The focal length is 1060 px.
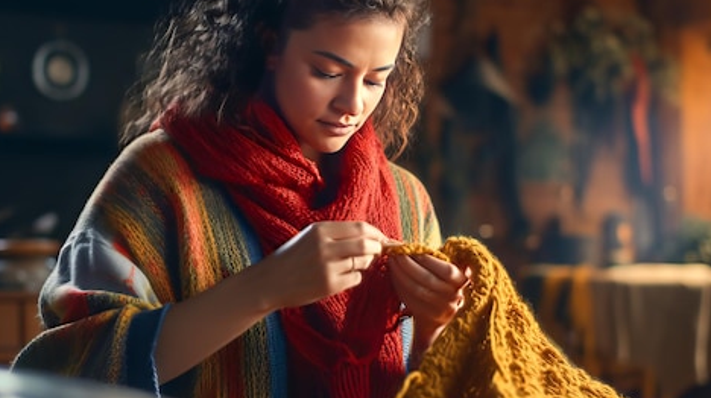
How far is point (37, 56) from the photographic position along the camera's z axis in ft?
13.9

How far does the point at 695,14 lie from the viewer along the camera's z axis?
5.74 meters

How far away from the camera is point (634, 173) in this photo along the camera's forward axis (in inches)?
230

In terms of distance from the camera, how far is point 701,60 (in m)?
5.84

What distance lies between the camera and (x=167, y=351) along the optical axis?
3.88ft

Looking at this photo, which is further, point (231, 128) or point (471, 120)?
point (471, 120)

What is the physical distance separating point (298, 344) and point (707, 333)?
3.46 meters

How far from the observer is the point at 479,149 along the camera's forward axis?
5.46 metres

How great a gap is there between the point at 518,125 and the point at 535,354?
4636 mm

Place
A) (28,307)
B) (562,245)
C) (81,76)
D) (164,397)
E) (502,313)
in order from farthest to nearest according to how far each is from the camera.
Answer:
(562,245), (81,76), (28,307), (164,397), (502,313)

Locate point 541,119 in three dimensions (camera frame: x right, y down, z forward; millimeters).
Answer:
(981, -421, 5609)

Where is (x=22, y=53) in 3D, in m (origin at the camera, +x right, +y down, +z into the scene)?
(-1.33, -0.58, 4.24)

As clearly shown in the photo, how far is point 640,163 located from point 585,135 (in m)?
0.35

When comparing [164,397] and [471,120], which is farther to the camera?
[471,120]

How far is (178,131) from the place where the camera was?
140 centimetres

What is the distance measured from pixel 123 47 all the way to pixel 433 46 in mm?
1658

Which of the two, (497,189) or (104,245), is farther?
(497,189)

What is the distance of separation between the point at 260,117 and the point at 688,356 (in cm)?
343

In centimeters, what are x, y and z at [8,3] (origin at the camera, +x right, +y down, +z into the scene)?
(-135, -76, 414)

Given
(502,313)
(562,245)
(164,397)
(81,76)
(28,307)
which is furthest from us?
(562,245)

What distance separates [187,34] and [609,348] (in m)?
3.33

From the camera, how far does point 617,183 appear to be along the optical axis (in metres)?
5.86

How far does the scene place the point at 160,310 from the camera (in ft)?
3.80
